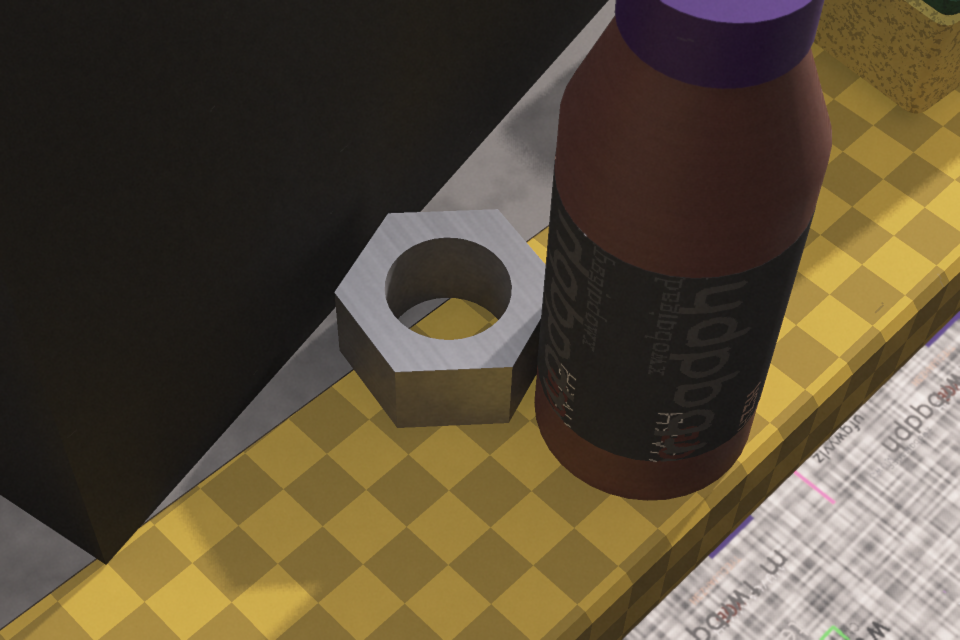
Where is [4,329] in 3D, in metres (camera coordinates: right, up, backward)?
(-0.072, -0.001, -0.253)

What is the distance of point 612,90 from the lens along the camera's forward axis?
0.250m

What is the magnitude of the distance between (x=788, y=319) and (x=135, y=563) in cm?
14.2

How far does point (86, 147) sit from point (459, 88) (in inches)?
4.81

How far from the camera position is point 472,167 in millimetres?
370

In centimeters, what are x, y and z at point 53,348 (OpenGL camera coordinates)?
(-6.6, -0.4, -25.9)

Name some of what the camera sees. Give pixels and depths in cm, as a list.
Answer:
- bottle (676, 237): 25.6 cm

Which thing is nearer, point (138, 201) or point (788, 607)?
point (138, 201)

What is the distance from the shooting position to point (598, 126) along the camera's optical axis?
0.254 m

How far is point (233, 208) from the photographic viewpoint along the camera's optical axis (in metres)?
0.288

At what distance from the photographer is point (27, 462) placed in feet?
0.966

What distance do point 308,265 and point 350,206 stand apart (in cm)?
1.5

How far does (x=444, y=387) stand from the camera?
319mm

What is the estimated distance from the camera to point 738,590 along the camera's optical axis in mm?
1214

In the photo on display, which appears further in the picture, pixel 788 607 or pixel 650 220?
pixel 788 607

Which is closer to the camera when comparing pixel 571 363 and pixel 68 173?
pixel 68 173

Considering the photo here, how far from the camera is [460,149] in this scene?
36.5cm

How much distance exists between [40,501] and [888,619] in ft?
3.246
